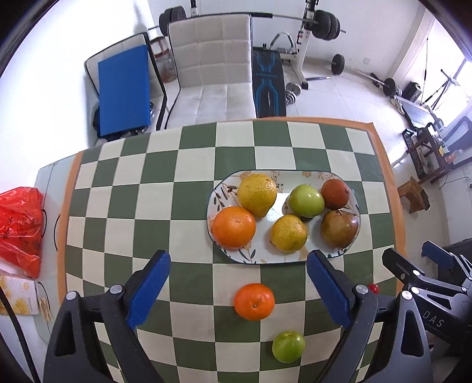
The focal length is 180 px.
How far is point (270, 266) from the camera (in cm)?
28.7
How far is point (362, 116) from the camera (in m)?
1.324
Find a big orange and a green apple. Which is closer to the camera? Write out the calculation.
Big orange: pixel (234, 227), depth ≈ 24.9 cm
Green apple: pixel (288, 346), depth ≈ 20.2 cm
Depths: 20.2 < 24.9
Closer: green apple
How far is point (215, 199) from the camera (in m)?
0.300
